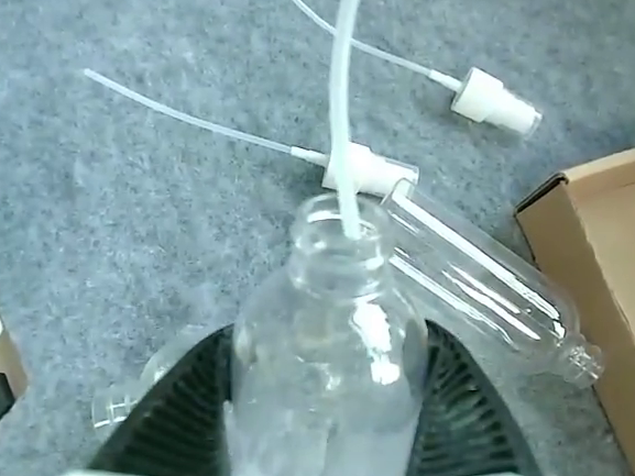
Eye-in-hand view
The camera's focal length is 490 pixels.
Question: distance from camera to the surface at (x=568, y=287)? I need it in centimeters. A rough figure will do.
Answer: 21

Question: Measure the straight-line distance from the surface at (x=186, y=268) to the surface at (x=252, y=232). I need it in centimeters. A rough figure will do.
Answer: 3

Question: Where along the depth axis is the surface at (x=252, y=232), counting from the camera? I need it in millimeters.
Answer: 221

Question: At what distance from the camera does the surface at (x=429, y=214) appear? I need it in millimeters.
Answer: 212

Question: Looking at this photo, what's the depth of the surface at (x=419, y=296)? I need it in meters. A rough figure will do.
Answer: 0.22

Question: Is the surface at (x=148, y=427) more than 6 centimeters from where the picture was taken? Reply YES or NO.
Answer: YES

